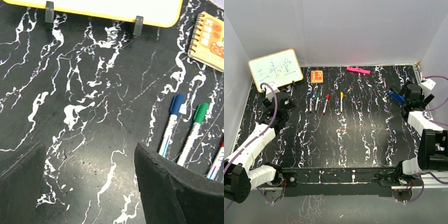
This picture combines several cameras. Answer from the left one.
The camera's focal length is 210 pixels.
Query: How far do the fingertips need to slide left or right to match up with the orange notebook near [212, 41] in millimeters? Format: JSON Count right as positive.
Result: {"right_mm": 226}
